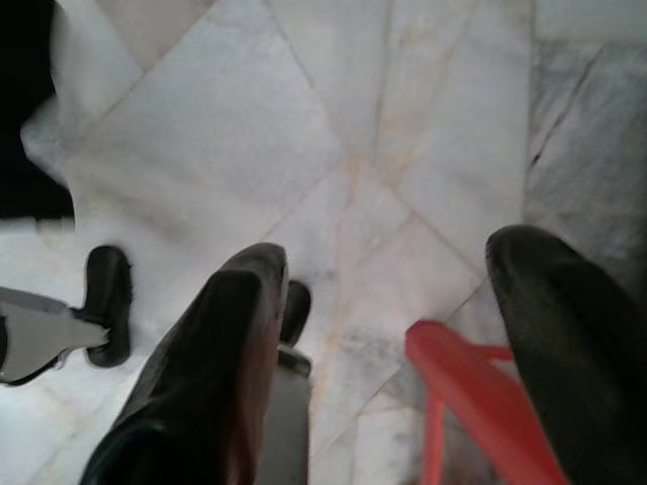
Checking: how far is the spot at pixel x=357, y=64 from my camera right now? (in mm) 641mm.
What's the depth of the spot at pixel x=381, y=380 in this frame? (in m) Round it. 0.68m.
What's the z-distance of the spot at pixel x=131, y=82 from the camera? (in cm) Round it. 63cm.
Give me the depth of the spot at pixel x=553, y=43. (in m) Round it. 0.66m.
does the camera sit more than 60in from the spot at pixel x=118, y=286 No.
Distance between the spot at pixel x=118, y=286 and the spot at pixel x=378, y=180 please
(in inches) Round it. 17in.
